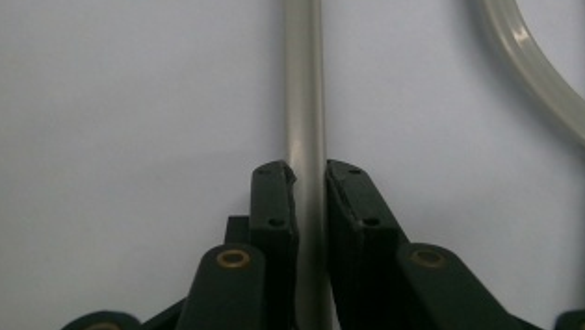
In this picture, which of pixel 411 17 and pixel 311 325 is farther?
pixel 411 17

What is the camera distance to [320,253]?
0.088m

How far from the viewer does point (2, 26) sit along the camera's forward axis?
0.121m

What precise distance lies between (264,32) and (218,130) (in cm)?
3.4

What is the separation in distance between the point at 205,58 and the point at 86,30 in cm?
3.9

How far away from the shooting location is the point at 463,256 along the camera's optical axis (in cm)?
11.2

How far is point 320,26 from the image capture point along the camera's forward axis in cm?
11.1

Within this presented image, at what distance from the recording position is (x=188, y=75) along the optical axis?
0.393 feet

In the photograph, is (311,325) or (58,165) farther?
(58,165)

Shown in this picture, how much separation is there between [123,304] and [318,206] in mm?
61

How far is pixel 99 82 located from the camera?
0.118 metres

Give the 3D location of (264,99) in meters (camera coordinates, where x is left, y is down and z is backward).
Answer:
(0.008, -0.019, -0.119)

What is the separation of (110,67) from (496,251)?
123 millimetres

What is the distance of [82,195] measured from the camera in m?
0.111

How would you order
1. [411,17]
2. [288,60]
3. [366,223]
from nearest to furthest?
1. [366,223]
2. [288,60]
3. [411,17]

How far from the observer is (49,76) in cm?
11.8

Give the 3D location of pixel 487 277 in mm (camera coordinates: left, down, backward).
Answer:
(-52, 30, -111)

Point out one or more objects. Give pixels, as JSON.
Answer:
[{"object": "grey plastic hanger", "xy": [303, 89]}]
